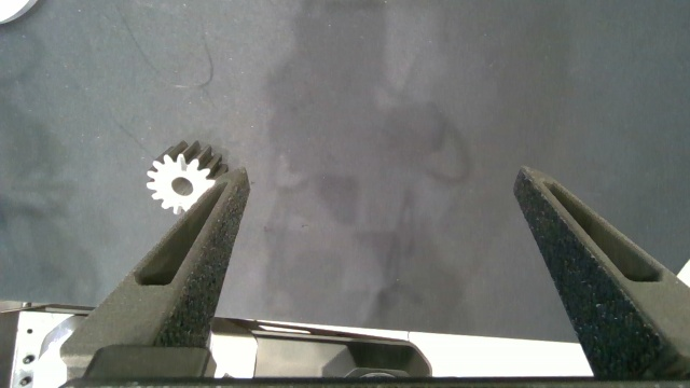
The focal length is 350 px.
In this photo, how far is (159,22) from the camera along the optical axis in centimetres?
23.1

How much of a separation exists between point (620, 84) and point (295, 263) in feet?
0.987

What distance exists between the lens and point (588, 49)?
0.247 metres

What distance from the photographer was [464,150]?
0.281 m

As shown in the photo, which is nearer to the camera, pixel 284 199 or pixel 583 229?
pixel 583 229

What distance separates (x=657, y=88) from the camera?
0.262 m

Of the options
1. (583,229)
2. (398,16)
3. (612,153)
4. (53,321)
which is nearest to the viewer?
(583,229)

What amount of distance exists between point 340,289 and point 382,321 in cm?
6.4

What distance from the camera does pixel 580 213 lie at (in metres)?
0.100

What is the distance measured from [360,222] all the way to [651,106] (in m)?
0.246

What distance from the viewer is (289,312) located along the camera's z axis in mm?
358

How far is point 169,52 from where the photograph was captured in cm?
24.0

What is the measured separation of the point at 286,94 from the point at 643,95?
27.0 cm

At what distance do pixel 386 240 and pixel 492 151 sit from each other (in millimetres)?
118

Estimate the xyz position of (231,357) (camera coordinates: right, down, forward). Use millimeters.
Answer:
(-146, 201, 429)

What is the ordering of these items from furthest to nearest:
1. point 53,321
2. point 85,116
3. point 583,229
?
point 53,321
point 85,116
point 583,229

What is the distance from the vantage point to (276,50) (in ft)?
0.793

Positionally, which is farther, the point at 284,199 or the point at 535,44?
the point at 284,199

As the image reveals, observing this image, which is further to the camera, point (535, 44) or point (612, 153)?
point (612, 153)

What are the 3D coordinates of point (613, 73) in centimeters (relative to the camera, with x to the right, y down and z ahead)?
(19.5, -8.9, 25.6)

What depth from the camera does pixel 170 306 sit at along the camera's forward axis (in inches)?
2.78

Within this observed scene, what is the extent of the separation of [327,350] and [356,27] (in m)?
0.377

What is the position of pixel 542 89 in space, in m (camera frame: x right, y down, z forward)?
(0.144, -0.078, 0.260)
